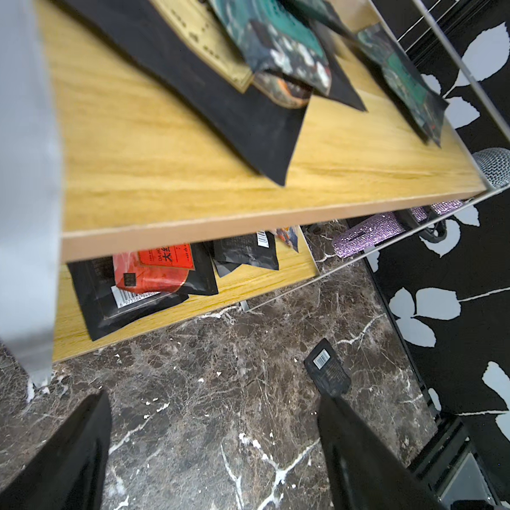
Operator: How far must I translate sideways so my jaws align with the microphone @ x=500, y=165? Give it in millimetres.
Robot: right: 304 mm
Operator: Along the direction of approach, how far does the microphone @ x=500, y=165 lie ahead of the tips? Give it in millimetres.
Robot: approx. 256 mm
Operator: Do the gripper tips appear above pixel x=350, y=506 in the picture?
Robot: yes
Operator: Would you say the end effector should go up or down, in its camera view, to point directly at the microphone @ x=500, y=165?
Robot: up
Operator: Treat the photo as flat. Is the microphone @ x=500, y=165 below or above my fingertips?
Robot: above
